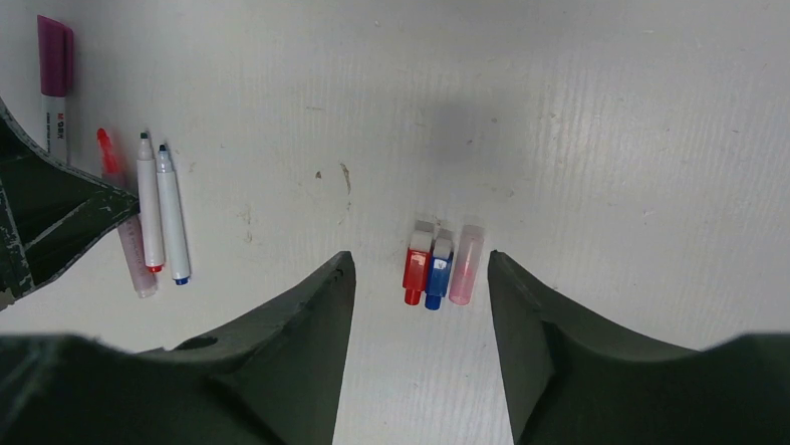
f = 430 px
The side of the gripper that the magenta cap seen at (54, 33) is on is the left.
From the fingertips, the distance to the pale pink cap seen at (471, 243) comes to 9.1 centimetres.
The approach-axis offset between the TCP and the magenta cap seen at (54, 33) is 14.2 centimetres.
